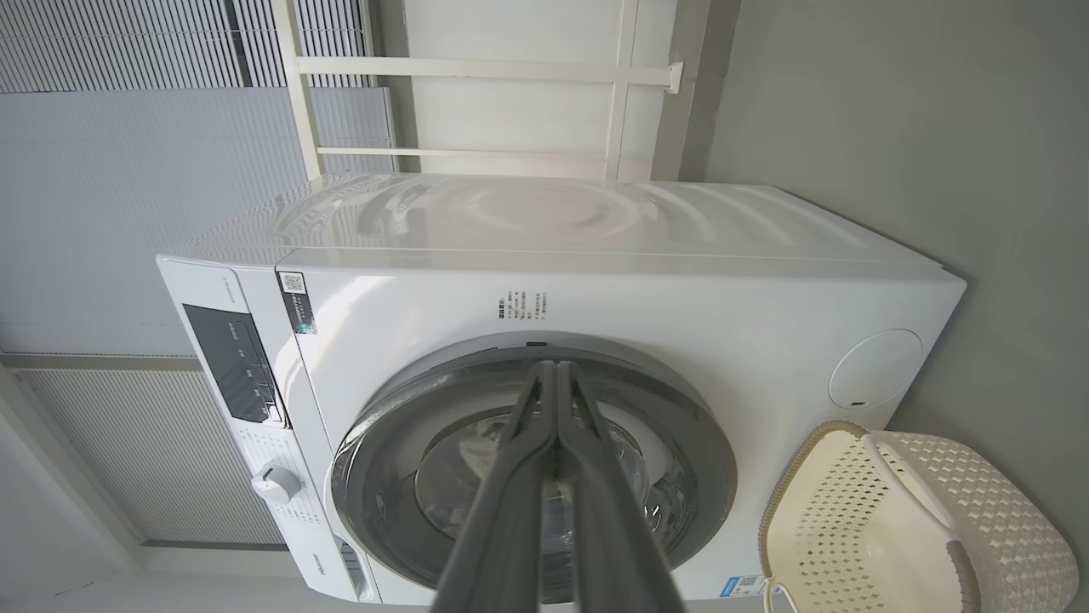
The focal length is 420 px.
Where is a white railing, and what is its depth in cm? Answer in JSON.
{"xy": [618, 73], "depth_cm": 99.7}
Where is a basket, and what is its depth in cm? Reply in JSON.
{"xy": [902, 529], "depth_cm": 48.0}
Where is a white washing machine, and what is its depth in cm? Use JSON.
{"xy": [379, 296], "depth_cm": 38.8}
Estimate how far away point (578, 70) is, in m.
0.992
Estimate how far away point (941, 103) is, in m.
0.438
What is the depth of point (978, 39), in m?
0.390
